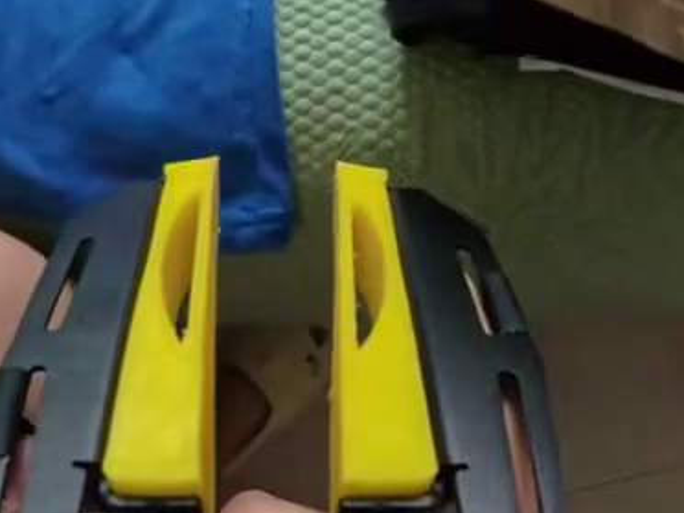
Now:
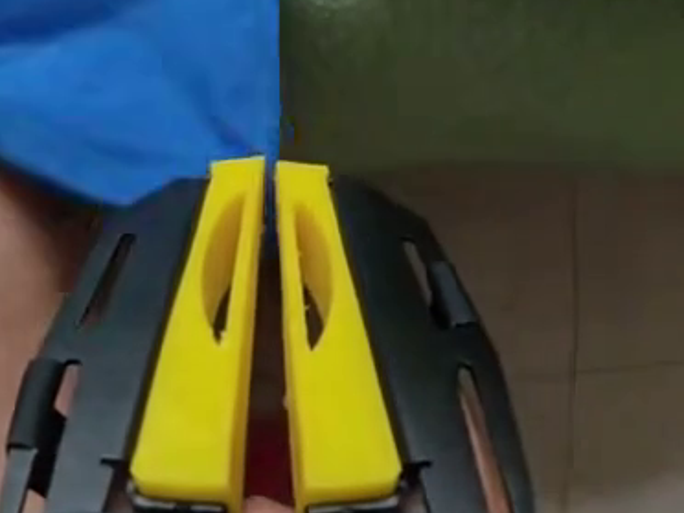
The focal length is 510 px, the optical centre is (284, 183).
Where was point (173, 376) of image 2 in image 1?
moved
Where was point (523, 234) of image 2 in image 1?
hidden
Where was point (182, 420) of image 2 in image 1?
moved
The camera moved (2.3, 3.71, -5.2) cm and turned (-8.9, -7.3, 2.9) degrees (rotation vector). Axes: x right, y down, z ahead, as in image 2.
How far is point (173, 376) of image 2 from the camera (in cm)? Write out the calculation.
In image 1: it moved, so can't triangulate
Depth by eye ≈ 7.0 cm
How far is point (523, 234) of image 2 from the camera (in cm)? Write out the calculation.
In image 1: hidden, so can't triangulate
Depth by eye ≈ 61.5 cm
